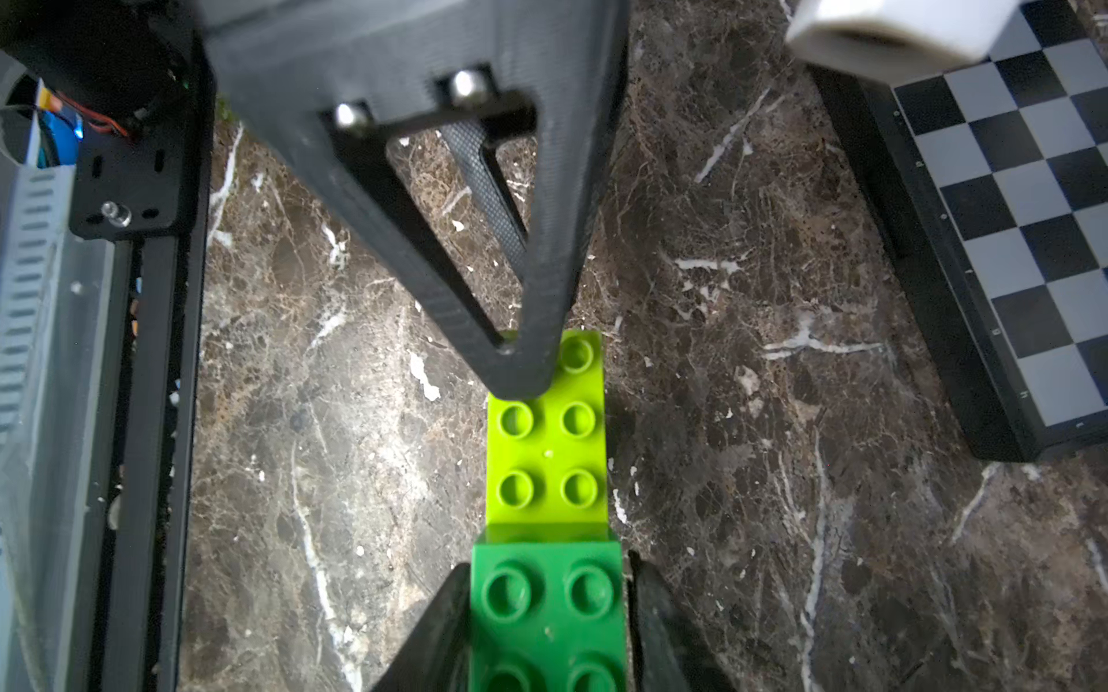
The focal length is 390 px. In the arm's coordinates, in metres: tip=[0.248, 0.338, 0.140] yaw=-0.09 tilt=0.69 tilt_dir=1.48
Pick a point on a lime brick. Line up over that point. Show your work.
Lime brick: at (548, 472)
Where the gripper would land: (551, 577)
Offset right in the picture ~ -0.001 m
Offset up in the picture ~ 0.023 m
Picture right, in the arm's axes = (cos(yaw), sin(yaw)) = (cos(-0.09), sin(-0.09)) = (0.996, -0.090)
Picture up, in the arm's axes = (-sin(yaw), cos(yaw)) = (0.090, 0.996)
Move = offset right * picture right + offset up * picture up = -0.001 * (0.996, -0.090) + 0.023 * (0.090, 0.996) = (0.001, 0.023) m
Goal = tip + move = (0.248, 0.338) + (0.001, 0.023) = (0.249, 0.361) m
Length of the move = sqrt(0.001**2 + 0.023**2) = 0.023 m
Lined up before the move (within 0.02 m)? 0.023 >= 0.02, so no
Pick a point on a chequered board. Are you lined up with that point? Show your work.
Chequered board: at (1010, 119)
Where the gripper would land: (551, 577)
Offset right in the picture ~ 0.263 m
Offset up in the picture ~ 0.205 m
Picture right, in the arm's axes = (cos(yaw), sin(yaw)) = (cos(-0.09), sin(-0.09)) = (0.996, -0.090)
Picture up, in the arm's axes = (-sin(yaw), cos(yaw)) = (0.090, 0.996)
Move = offset right * picture right + offset up * picture up = 0.263 * (0.996, -0.090) + 0.205 * (0.090, 0.996) = (0.280, 0.181) m
Goal = tip + move = (0.248, 0.338) + (0.280, 0.181) = (0.528, 0.519) m
Length of the move = sqrt(0.280**2 + 0.181**2) = 0.333 m
Lined up (within 0.02 m)? 0.333 >= 0.02, so no
